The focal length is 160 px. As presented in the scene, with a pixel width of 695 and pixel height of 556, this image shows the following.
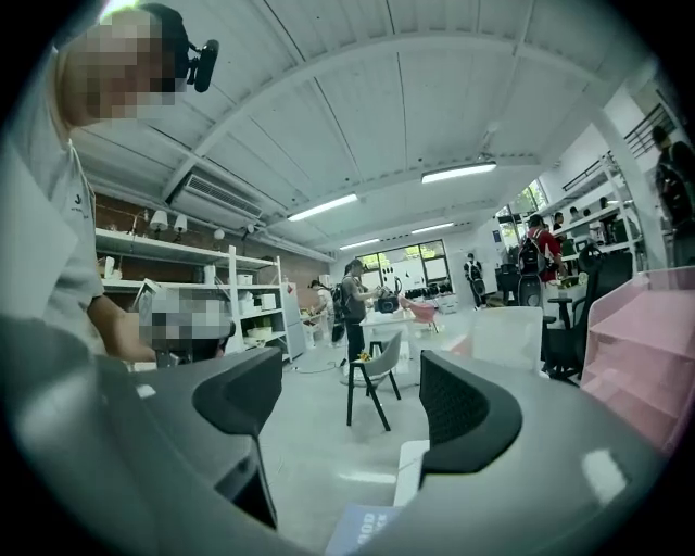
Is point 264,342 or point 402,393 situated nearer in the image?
point 402,393

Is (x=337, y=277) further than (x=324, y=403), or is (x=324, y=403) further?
(x=337, y=277)

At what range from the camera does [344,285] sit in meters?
2.14

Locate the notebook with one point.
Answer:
(364, 531)

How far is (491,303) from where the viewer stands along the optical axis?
387.3cm

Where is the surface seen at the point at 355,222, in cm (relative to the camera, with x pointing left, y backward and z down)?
(-17.8, -408.9, -126.8)

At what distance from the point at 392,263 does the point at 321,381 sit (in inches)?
143.97

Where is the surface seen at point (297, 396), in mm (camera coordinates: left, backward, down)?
(604, -1596, 1469)

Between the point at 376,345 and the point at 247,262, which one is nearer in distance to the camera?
the point at 376,345

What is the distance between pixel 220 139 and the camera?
3.969 ft

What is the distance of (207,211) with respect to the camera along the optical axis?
1.91m

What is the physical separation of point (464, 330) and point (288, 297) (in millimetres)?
3655

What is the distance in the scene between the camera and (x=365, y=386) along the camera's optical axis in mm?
1084

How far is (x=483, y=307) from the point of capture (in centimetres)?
393.0

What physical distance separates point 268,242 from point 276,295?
1.24m

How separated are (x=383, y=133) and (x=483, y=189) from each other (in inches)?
114.68

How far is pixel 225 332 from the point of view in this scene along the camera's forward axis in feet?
0.65

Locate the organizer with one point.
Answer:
(641,349)

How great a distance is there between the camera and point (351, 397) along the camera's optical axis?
1.09 m
